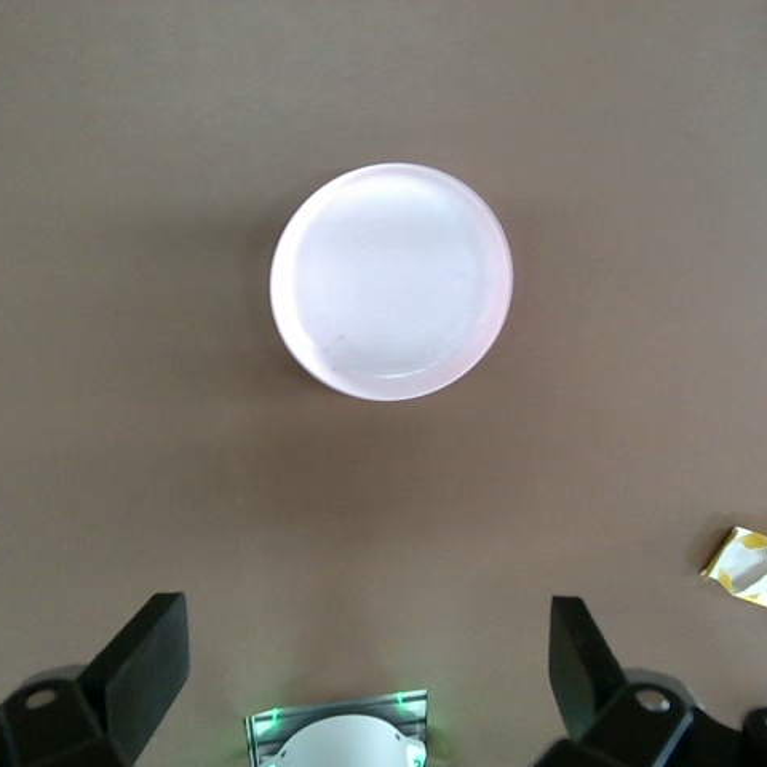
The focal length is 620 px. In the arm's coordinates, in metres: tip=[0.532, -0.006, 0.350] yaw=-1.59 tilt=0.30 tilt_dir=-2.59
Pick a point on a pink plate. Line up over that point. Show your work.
Pink plate: pixel (392, 283)
Going straight down, the gripper lands at: (322, 304)
Offset right in the image ≈ 0.055 m
Offset up in the image ≈ 0.014 m
Image right, in the arm's axes = (cos(yaw), sin(yaw)) = (cos(-1.59), sin(-1.59)) = (-0.019, -1.000)
Image up, in the arm's axes = (-sin(yaw), cos(yaw)) = (1.000, -0.019)
Move = offset right · image right + offset up · image up = 0.055 · (-0.019, -1.000) + 0.014 · (1.000, -0.019) = (0.013, -0.055) m
Goal = tip + move = (0.532, -0.006) + (0.013, -0.055) = (0.545, -0.061) m
Length of the move = √(0.013² + (-0.055)²) = 0.057 m
Lined up before moving (within 0.02 m)? 0.057 ≥ 0.02, so no
